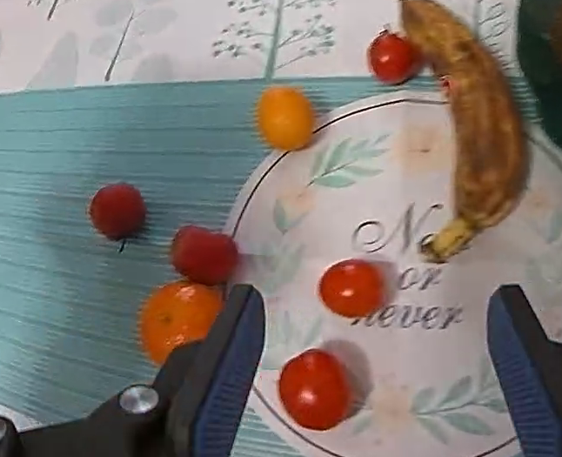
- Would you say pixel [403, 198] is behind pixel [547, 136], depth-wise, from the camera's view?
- yes
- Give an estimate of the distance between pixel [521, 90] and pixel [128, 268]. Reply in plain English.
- approx 248 millimetres
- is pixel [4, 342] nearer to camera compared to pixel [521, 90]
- no
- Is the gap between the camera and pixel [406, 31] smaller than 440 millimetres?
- yes
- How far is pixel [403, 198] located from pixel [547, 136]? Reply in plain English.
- Approximately 80 millimetres.
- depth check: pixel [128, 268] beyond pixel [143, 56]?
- no
